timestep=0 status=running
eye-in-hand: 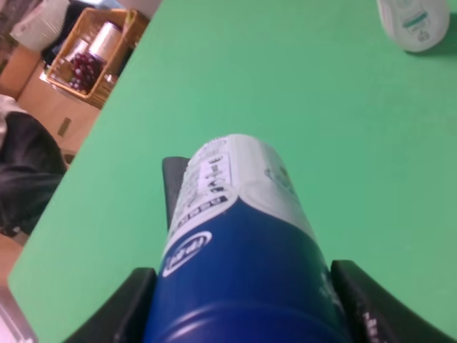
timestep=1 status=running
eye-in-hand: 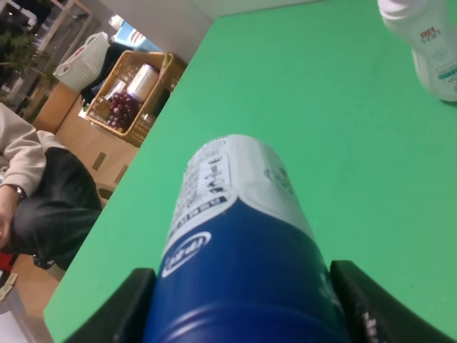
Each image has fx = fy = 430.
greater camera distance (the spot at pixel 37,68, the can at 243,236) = spot at pixel 37,68
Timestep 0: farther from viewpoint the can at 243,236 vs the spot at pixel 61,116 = spot at pixel 61,116
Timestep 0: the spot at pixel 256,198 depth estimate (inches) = 5
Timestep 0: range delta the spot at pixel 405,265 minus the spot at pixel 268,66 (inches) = -8
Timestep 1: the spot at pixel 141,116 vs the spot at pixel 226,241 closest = spot at pixel 226,241
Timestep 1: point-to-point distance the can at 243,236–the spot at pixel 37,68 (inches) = 190
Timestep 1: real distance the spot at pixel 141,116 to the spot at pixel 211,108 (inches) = 25
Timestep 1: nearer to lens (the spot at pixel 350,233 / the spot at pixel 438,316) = spot at pixel 438,316
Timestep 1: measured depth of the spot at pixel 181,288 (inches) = 4
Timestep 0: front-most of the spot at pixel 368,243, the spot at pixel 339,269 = spot at pixel 339,269
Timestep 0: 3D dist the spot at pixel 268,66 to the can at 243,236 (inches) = 17
